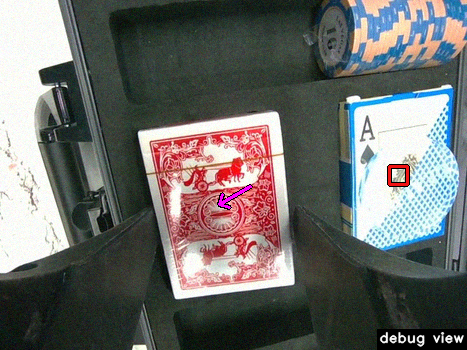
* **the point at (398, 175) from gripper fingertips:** 97 millimetres
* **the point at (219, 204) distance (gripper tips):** 10 millimetres
